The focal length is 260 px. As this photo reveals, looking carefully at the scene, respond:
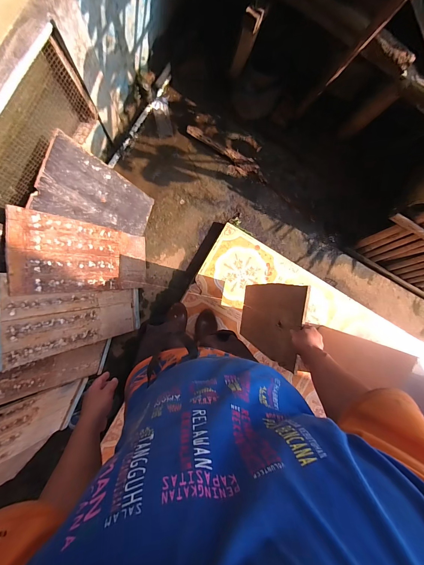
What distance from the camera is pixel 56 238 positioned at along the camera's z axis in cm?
93.3

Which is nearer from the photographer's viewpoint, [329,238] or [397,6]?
[397,6]

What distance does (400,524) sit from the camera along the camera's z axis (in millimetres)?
188

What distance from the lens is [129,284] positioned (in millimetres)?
1280

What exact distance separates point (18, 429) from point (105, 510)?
3.832 ft

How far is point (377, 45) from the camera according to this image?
0.899 m

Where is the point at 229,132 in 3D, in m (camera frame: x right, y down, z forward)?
(0.093, -0.816, 1.438)

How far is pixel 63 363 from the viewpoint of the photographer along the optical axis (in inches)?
43.15

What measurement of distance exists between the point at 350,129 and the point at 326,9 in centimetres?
51.5

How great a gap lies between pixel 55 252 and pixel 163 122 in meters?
0.918

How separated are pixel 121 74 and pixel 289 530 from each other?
144.5cm

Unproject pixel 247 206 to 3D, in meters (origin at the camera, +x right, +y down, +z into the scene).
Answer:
(0.196, -0.421, 1.452)

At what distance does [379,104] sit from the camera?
44.04 inches

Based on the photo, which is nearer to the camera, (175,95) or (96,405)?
(96,405)

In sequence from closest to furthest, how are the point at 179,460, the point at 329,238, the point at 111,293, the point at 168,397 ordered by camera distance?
the point at 179,460
the point at 168,397
the point at 111,293
the point at 329,238

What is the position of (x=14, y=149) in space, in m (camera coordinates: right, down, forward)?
(-0.610, -0.412, 0.813)

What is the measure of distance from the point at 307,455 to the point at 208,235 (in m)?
1.257

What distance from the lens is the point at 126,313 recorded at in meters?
1.303

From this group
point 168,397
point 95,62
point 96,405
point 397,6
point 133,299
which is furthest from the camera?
point 133,299

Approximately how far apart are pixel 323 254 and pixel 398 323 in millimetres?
643

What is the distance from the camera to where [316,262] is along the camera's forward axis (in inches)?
59.76

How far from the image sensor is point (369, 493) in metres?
0.205

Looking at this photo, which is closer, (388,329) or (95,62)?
(95,62)
